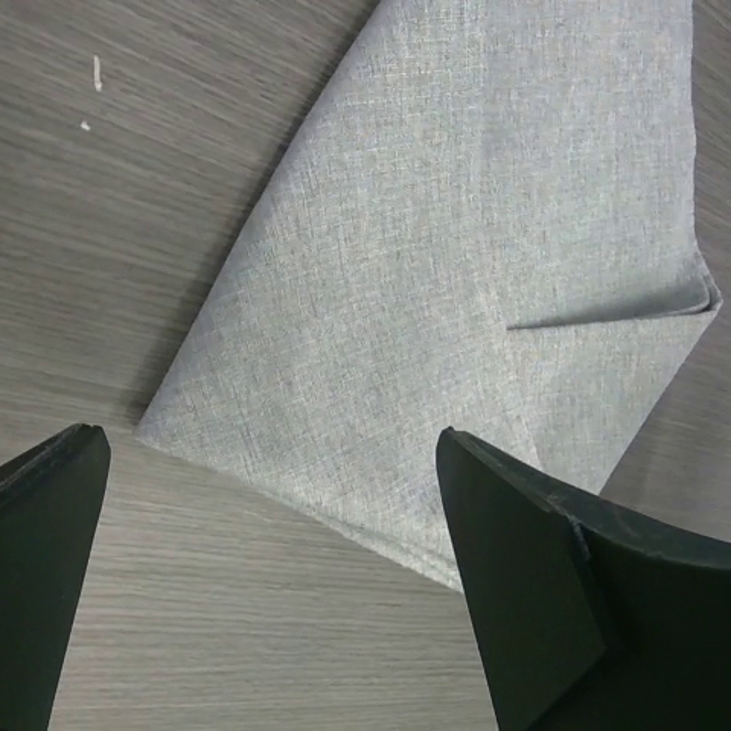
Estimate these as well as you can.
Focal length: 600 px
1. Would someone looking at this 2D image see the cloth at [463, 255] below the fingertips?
no
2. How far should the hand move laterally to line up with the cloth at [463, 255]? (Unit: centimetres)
right 8.5 cm
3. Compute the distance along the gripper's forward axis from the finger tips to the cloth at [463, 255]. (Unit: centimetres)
12.8 cm
